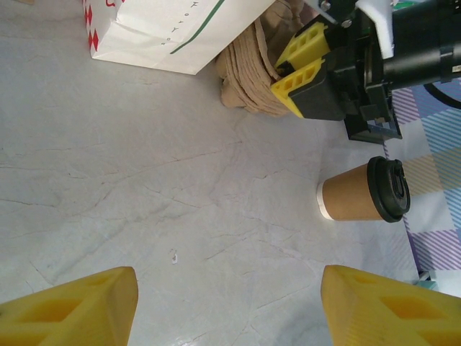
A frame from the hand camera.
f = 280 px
If the coffee near (x=364, y=191) slid into the carriers near (x=248, y=72), which way would the carriers near (x=248, y=72) get knocked from the camera's view, right or left? Answer: left
If tape were laid horizontally from the left edge of the picture, which would it reach only using more tape, the carriers near (x=248, y=72) or the coffee near (x=364, y=191)? Answer: the coffee
